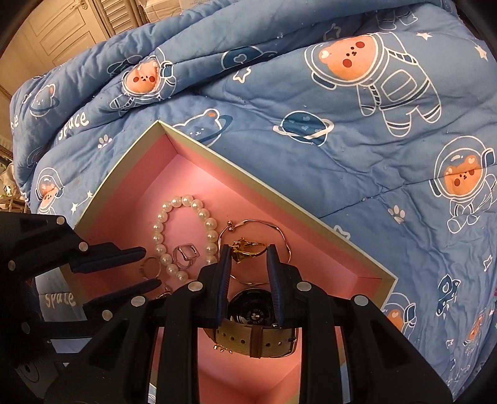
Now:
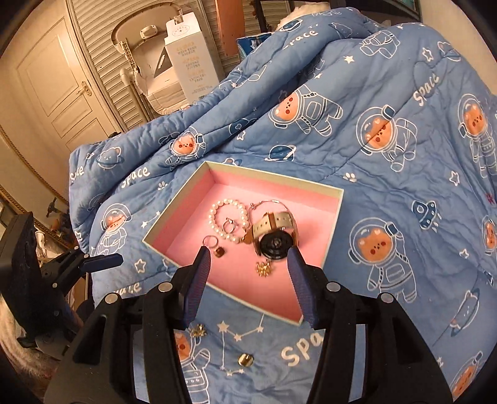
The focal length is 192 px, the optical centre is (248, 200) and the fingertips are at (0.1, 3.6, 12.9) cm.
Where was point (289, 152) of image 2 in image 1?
[319, 130]
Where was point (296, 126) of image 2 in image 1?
[352, 94]
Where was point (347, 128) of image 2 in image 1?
[431, 141]
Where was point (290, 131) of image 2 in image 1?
[338, 97]
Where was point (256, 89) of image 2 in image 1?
[293, 4]
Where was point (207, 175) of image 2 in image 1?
[163, 140]
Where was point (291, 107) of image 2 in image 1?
[356, 59]
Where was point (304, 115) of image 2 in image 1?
[377, 85]
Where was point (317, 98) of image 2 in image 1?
[416, 72]
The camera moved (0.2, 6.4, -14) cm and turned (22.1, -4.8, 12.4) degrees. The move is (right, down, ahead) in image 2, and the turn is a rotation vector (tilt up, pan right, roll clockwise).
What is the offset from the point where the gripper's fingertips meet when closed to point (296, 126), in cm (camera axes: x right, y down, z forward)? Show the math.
In image 1: (352, 94)
Lens distortion: too large to triangulate
Estimated depth ≈ 27.1 cm
Right of the camera ≈ 7.4 cm
Down from the camera ≈ -11.4 cm
Offset = (right, down, depth) - fingertips = (7.4, -11.4, 27.1) - (0.1, 3.6, 12.9) = (7.3, -15.0, 14.2) cm
If I closed now, would that point be between the fingertips? no
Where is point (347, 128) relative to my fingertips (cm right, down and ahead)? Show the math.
In image 1: (431, 141)
Lens distortion: too large to triangulate
Estimated depth ≈ 24.2 cm
Right of the camera ≈ 14.8 cm
Down from the camera ≈ -10.7 cm
Offset = (right, down, depth) - fingertips = (14.8, -10.7, 24.2) - (0.1, 3.6, 12.9) = (14.7, -14.3, 11.3) cm
If I closed now, would that point be between the fingertips? no
